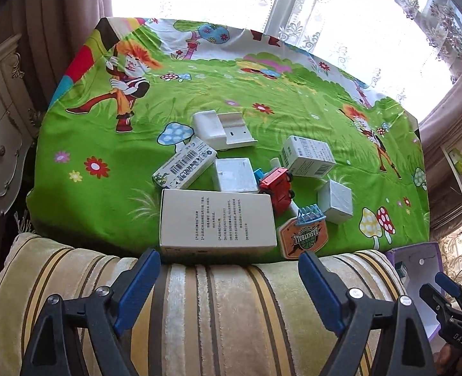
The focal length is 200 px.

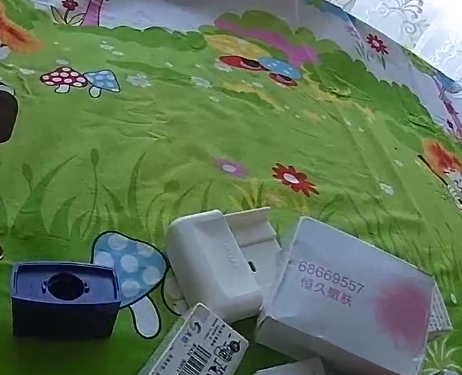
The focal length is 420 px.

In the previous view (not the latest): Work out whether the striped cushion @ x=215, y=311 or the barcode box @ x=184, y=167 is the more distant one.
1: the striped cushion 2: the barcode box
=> 2: the barcode box
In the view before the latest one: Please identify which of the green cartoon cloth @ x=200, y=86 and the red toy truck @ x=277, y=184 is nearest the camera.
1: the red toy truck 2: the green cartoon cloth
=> 1: the red toy truck
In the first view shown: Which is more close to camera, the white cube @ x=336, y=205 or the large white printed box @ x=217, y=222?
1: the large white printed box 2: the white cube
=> 1: the large white printed box
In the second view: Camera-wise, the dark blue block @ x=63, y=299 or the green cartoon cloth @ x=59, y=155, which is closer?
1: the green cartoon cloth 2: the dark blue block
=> 2: the dark blue block
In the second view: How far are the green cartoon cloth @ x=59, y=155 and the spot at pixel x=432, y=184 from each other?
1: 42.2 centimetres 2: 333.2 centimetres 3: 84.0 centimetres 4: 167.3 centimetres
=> 1: 42.2 centimetres
